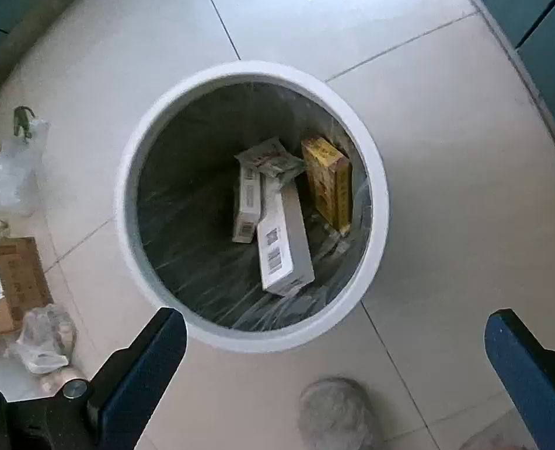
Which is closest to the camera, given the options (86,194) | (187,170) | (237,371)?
(187,170)

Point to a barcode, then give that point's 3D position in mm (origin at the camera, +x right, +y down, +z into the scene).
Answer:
[274, 261], at (-3, 38, 375)

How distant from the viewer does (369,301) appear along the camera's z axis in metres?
0.51

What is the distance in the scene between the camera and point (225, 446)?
623mm

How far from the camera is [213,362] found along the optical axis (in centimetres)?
60.6

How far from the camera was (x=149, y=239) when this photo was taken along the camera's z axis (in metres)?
0.35

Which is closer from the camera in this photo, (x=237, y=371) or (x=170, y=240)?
(x=170, y=240)

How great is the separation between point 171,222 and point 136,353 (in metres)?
0.30

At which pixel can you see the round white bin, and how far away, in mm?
[253,215], 411 mm

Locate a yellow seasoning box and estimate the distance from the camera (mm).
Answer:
(329, 175), 361 mm

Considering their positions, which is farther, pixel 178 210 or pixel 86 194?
pixel 86 194

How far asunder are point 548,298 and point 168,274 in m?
0.52

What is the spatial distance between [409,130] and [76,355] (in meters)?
0.86

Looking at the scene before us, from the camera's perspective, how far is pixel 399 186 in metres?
0.48

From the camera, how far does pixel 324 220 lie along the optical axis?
0.45m

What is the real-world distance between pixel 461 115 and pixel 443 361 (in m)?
0.37

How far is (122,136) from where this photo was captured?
635 millimetres

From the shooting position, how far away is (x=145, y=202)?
1.157 ft

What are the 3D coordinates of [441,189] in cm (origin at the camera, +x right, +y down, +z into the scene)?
(22.6, -4.9, 46.5)

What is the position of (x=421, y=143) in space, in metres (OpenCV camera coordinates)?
(0.199, -0.114, 0.468)
